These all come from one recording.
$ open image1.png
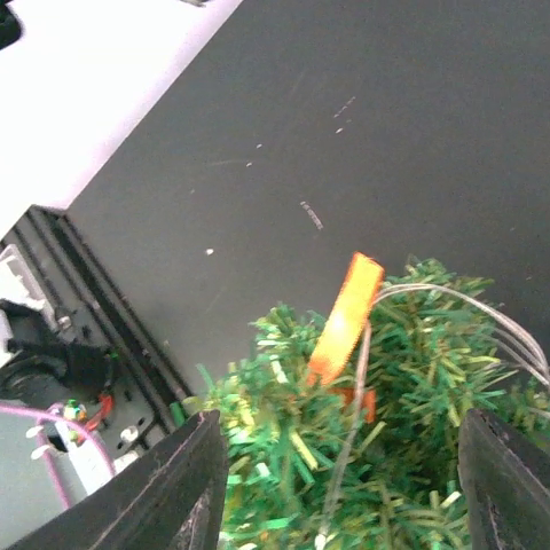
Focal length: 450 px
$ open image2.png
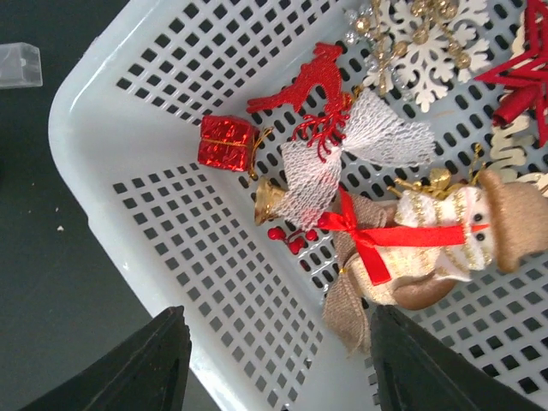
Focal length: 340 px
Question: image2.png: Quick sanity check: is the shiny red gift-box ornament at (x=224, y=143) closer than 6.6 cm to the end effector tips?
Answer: no

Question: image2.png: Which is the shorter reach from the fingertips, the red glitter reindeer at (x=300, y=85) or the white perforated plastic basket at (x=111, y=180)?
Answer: the white perforated plastic basket

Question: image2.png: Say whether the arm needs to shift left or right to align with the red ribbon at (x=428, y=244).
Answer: right

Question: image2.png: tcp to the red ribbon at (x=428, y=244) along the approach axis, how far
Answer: 10 cm

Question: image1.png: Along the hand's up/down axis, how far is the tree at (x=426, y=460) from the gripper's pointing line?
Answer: down by 7 cm

